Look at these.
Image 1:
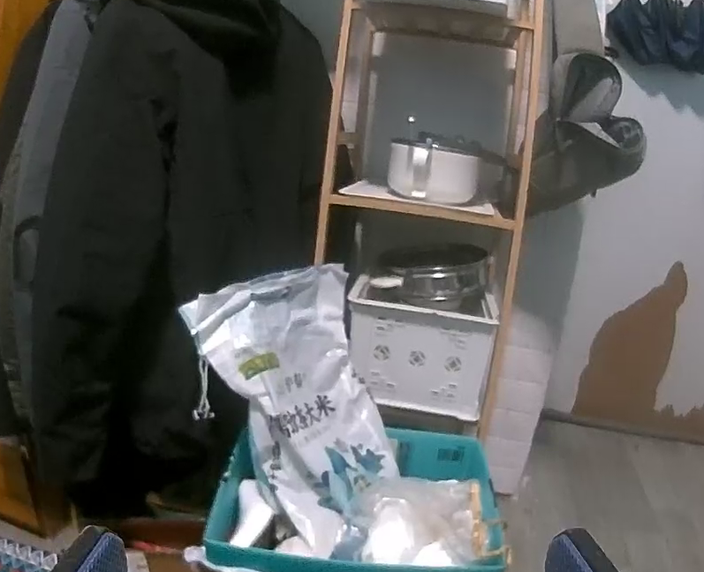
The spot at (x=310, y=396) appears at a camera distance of 0.699 m.
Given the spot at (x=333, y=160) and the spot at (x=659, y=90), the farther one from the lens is the spot at (x=659, y=90).
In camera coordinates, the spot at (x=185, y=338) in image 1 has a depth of 0.704 m.
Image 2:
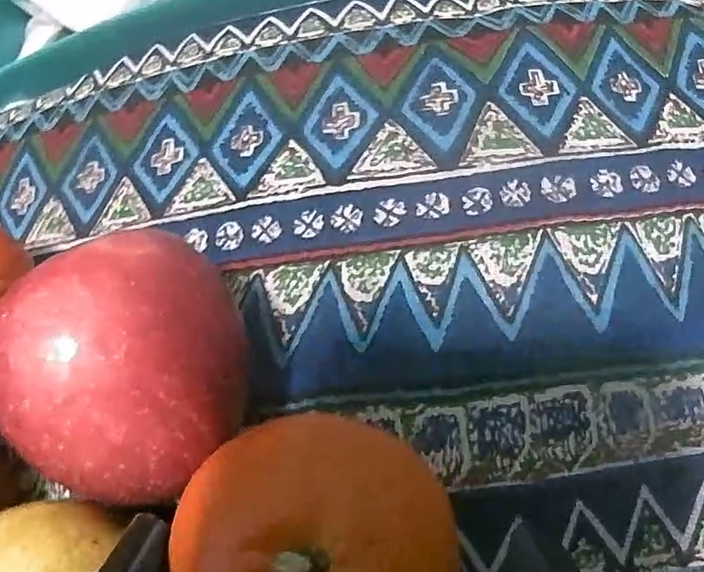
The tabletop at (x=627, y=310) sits 0.147 m from the camera.
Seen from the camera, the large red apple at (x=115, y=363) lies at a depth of 0.106 m.
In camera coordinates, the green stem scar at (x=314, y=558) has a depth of 0.088 m.
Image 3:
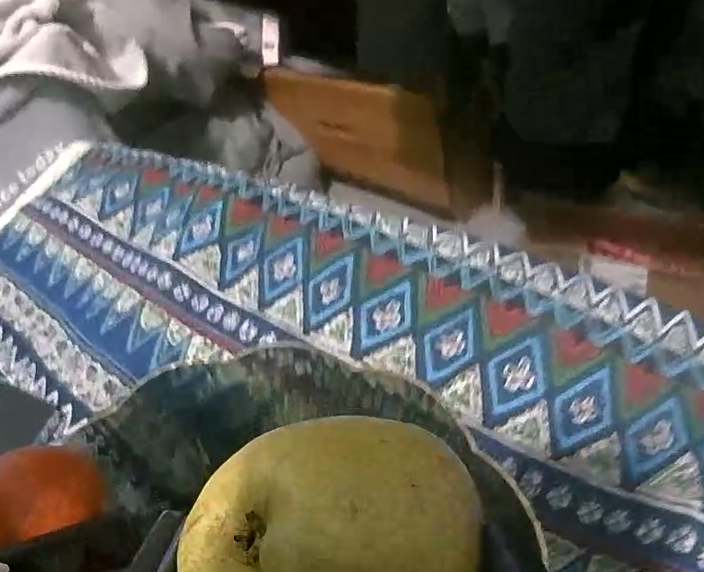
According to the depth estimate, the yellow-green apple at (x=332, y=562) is 0.080 m from the camera.
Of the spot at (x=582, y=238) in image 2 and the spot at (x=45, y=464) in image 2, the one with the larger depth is the spot at (x=582, y=238) in image 2.
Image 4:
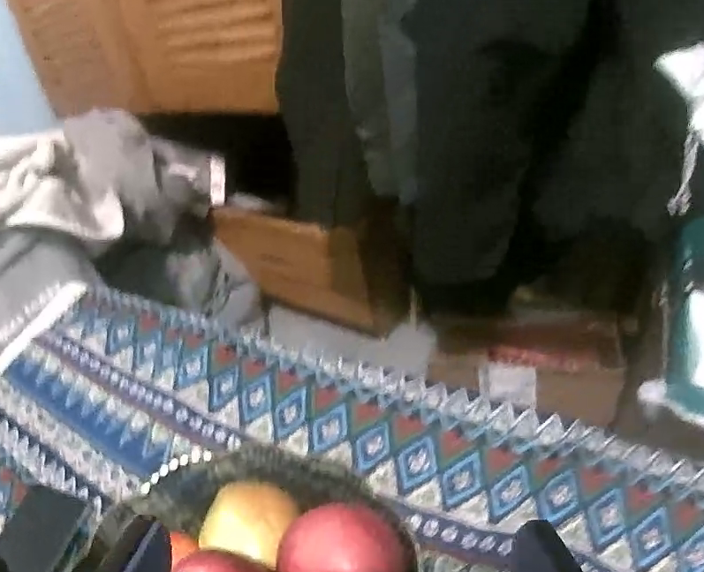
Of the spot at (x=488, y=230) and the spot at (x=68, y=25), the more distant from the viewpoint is the spot at (x=68, y=25).
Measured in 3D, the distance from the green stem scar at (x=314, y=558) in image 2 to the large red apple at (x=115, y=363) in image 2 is 0.057 m.
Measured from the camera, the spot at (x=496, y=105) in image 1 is 1.013 m away.
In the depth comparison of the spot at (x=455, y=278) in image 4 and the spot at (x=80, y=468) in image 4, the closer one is the spot at (x=80, y=468) in image 4.
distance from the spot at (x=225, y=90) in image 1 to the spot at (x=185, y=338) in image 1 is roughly 0.359 m
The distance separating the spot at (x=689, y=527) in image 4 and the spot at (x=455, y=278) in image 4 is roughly 0.358 m.
